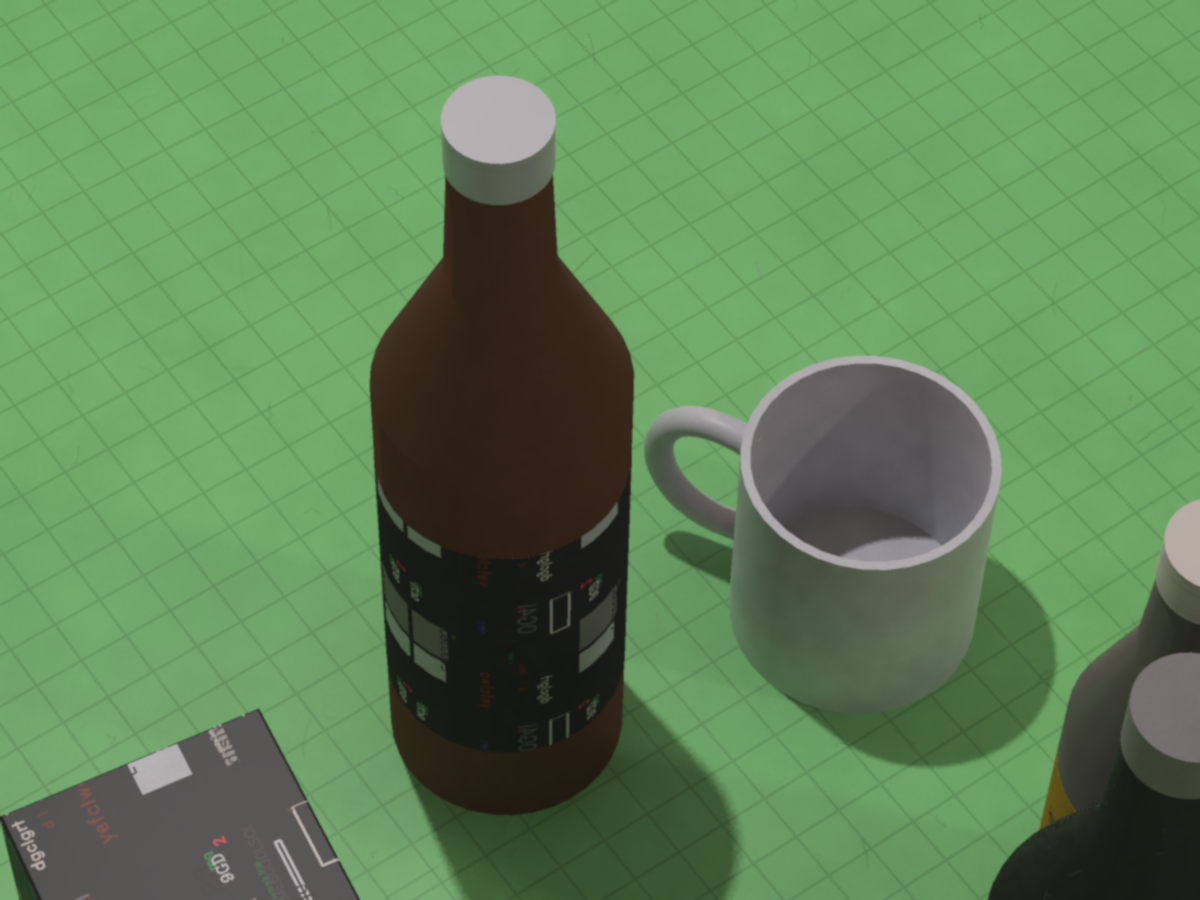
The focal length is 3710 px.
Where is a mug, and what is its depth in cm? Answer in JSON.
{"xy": [853, 497], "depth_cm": 125.3}
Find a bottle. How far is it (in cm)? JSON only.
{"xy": [503, 483], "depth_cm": 103.9}
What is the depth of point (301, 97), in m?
1.36
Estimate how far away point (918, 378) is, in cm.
119.1
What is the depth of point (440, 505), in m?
1.05
